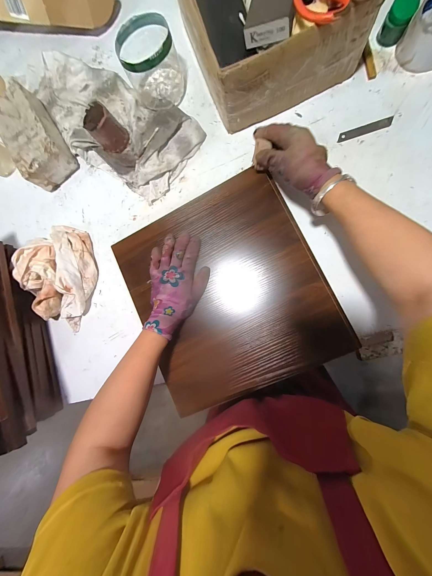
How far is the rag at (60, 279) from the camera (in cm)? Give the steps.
Endpoints: (74, 228), (74, 332)
Physical span ≈ 22.8 cm
Apparent span = 332 - 228 = 104 px
Focal length ≈ 210 px
Depth = focal length × physical span / apparent span = 210 × 22.8 / 104 = 46.0 cm
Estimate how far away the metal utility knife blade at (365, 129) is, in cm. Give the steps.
Endpoints: (338, 138), (392, 121)
Physical span ≈ 10.6 cm
Apparent span = √((392 - 338)² + (138 - 121)²) = 57 px
Depth = focal length × physical span / apparent span = 210 × 10.6 / 57 = 39.1 cm
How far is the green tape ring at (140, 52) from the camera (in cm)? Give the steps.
Endpoints: (143, 13), (143, 72)
Physical span ≈ 10.5 cm
Apparent span = 72 - 13 = 59 px
Depth = focal length × physical span / apparent span = 210 × 10.5 / 59 = 37.4 cm
